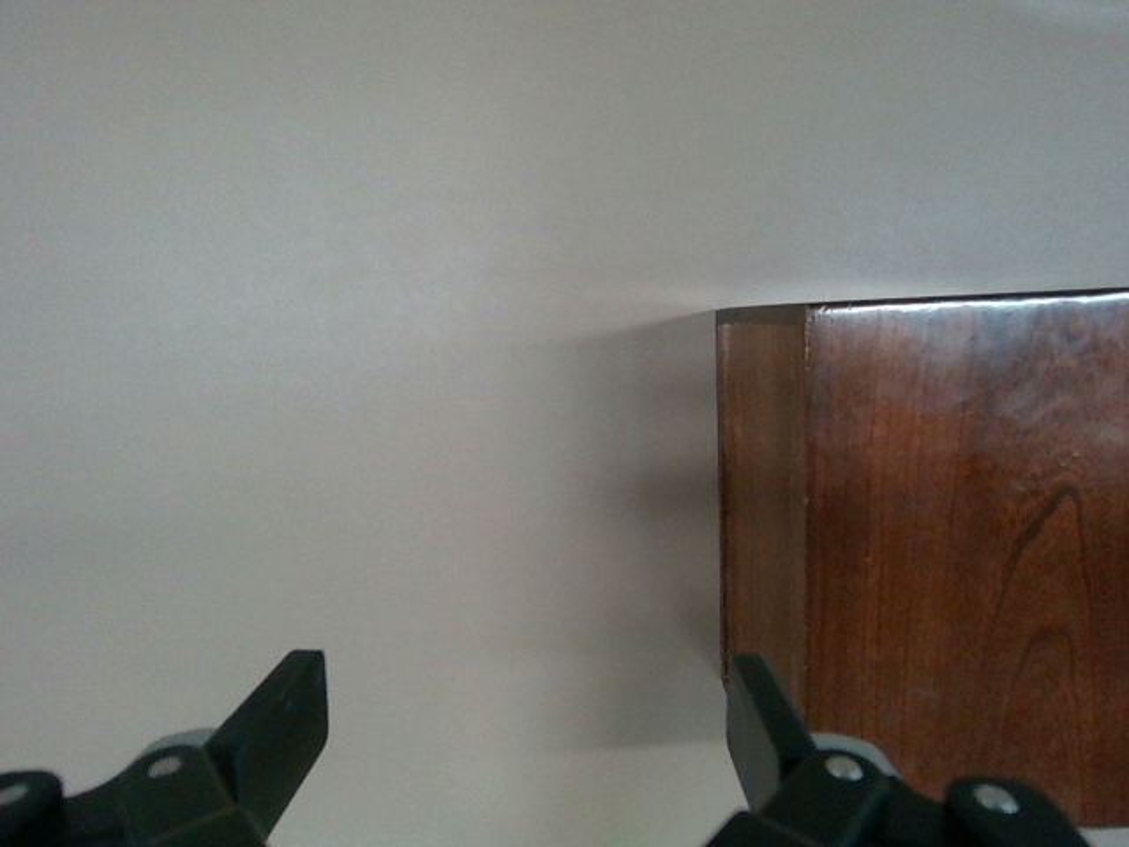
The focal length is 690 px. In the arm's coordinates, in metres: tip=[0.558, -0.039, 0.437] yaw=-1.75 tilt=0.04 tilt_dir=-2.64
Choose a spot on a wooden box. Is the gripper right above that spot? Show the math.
Wooden box: at (927, 450)
Spot straight below the gripper: (547, 442)
Gap right in the picture ~ 0.224 m
Gap up in the picture ~ 0.019 m
Picture right, in the arm's axes = (cos(yaw), sin(yaw)) = (cos(-1.75), sin(-1.75)) = (-0.178, -0.984)
Picture up, in the arm's axes = (-sin(yaw), cos(yaw)) = (0.984, -0.178)
Move = gap right * picture right + gap up * picture up = 0.224 * (-0.178, -0.984) + 0.019 * (0.984, -0.178) = (-0.021, -0.224) m
Goal = tip + move = (0.558, -0.039) + (-0.021, -0.224) = (0.537, -0.263) m
Length of the move = sqrt((-0.021)**2 + (-0.224)**2) = 0.225 m
Lined up (within 0.02 m)? 0.225 >= 0.02, so no
